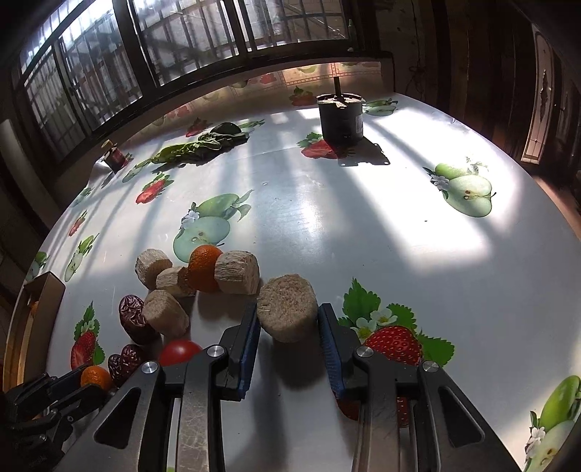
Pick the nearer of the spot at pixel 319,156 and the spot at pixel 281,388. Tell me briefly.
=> The spot at pixel 281,388, it seems.
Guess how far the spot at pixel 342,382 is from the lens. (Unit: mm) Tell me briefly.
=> The camera is 66 mm from the spot at pixel 342,382.
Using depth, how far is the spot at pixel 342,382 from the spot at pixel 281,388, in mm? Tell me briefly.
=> Close to 55 mm.
